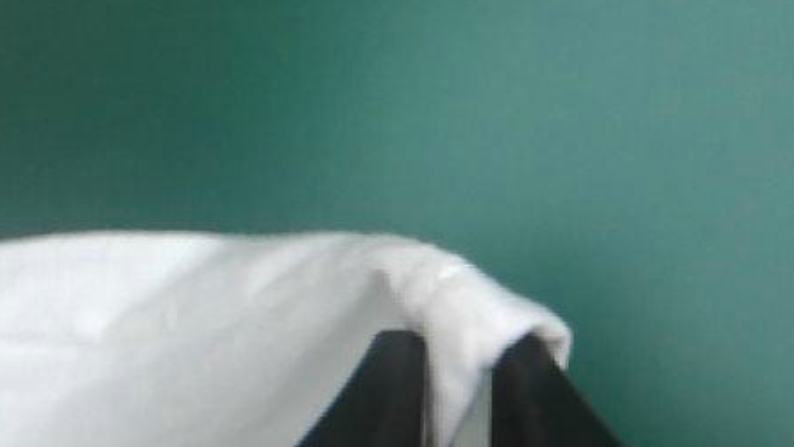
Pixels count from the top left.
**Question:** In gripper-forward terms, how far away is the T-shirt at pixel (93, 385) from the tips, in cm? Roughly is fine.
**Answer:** 4 cm

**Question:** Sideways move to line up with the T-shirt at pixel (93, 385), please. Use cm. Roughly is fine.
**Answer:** 7 cm to the left

